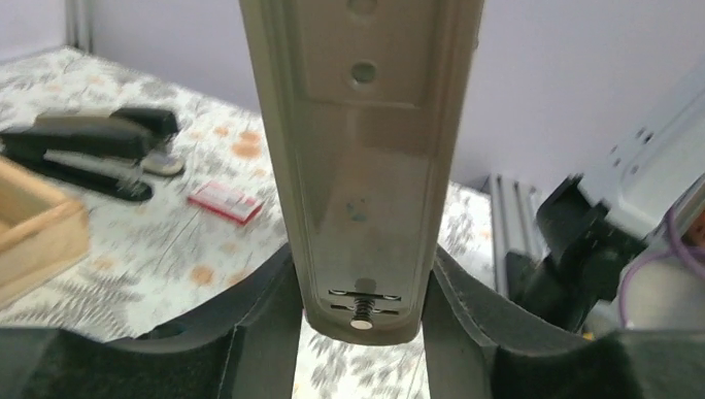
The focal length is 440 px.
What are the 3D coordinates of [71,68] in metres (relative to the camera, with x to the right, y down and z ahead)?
(-0.411, -0.192, 0.658)

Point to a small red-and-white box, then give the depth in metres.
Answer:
[225, 202], 0.481 metres

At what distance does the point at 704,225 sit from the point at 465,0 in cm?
81.8

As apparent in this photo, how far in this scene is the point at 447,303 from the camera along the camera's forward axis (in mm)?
91

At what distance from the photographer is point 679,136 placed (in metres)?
0.32

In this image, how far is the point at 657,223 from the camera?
35.6cm

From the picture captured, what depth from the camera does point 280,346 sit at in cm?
9.8

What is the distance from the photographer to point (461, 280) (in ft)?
0.34

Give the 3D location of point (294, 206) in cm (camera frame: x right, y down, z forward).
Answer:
(-1.2, 0.1, 9.1)

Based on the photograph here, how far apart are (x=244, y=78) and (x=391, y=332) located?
2.257ft

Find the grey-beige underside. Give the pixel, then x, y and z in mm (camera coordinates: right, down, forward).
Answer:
[362,93], at (2, -17, 71)

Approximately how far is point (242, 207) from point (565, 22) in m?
0.51

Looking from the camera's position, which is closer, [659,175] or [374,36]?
[374,36]

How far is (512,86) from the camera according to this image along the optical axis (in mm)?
663

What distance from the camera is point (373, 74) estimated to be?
0.07 metres

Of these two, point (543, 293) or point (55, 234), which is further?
point (543, 293)

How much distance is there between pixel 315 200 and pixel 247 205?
41.2 centimetres

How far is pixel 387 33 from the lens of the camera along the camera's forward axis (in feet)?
0.21

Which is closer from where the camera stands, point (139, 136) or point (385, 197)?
point (385, 197)
